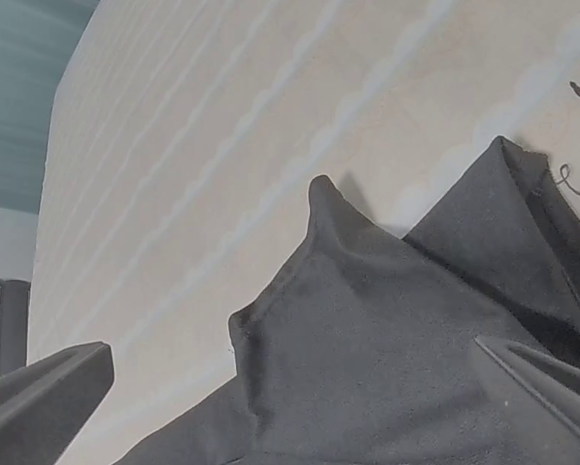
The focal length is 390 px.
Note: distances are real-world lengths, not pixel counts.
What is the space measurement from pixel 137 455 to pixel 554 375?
0.417 m

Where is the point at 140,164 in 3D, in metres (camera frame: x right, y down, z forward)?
(-0.187, -0.080, 0.464)

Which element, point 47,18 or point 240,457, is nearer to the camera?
point 240,457

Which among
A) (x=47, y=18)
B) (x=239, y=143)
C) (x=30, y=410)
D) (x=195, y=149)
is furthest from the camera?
(x=47, y=18)

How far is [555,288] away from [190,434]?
0.932 feet

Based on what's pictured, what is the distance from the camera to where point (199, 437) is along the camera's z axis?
11.56 inches

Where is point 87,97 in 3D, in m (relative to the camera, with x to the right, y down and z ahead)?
(-0.481, -0.303, 0.815)

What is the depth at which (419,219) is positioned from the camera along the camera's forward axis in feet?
0.623

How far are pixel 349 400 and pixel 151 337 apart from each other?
24.7 centimetres

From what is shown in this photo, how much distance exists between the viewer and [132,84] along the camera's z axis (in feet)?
1.833

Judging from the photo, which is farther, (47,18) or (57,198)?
(47,18)

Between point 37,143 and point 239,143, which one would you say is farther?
point 37,143

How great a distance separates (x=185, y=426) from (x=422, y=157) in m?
0.279

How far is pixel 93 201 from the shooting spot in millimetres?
605

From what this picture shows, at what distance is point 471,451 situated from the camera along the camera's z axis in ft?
0.502

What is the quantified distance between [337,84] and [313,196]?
8.0 centimetres

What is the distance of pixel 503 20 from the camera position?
0.161 m

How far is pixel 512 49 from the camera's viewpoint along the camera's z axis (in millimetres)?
159

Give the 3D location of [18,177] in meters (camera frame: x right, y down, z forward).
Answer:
(-1.656, -0.273, 2.063)

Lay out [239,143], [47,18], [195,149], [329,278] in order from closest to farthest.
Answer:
[329,278] → [239,143] → [195,149] → [47,18]

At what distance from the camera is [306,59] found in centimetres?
26.3

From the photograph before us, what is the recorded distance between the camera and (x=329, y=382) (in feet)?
0.694

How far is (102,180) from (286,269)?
466 millimetres
